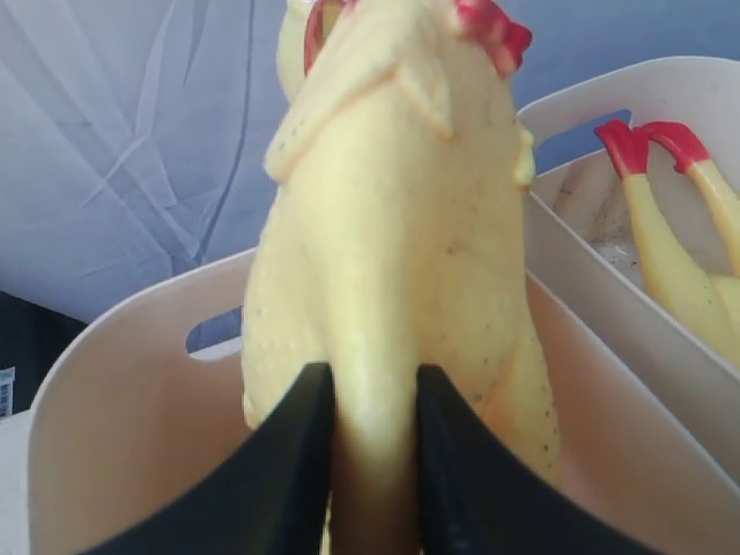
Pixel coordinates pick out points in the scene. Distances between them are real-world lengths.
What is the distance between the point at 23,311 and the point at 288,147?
650 mm

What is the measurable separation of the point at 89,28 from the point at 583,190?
0.318 meters

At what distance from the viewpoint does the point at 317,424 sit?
0.085 meters

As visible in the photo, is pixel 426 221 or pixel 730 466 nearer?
pixel 426 221

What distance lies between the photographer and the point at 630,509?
198 mm

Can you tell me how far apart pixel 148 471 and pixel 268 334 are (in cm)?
13.6

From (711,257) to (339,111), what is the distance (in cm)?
28.5

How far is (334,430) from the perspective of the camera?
9.1 cm

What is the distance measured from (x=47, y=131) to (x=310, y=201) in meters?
0.352

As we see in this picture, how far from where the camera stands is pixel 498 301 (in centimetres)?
13.1

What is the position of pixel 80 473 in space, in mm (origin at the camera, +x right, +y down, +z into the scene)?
(-93, 72, 186)

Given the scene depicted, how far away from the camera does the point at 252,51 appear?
1.279ft

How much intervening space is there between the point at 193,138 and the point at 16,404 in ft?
1.172

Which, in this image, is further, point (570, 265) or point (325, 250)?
point (570, 265)

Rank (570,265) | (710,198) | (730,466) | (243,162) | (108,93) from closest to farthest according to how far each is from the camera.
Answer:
1. (730,466)
2. (570,265)
3. (710,198)
4. (108,93)
5. (243,162)

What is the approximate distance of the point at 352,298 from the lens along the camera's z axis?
10.2 centimetres

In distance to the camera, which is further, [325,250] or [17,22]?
[17,22]

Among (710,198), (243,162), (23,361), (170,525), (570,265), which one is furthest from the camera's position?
(23,361)

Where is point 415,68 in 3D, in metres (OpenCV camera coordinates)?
(0.010, -0.037, 0.115)

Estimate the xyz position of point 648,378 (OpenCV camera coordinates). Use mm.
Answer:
(107, 49, 220)

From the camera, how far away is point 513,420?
132 millimetres

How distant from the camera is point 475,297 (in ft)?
0.408

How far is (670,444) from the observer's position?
177mm
